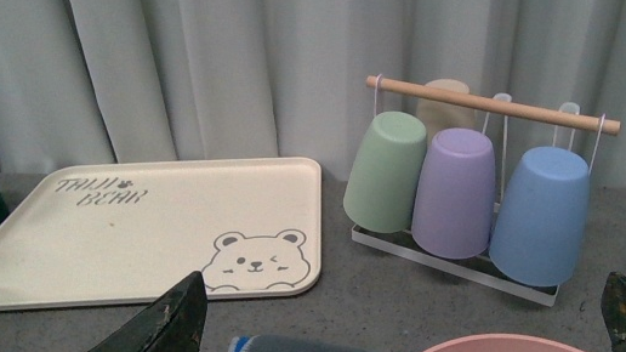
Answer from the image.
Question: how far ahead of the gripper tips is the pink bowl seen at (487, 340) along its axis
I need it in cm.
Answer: 14.5

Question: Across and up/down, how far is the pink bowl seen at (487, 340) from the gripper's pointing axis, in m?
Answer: right: 0.079, down: 0.183

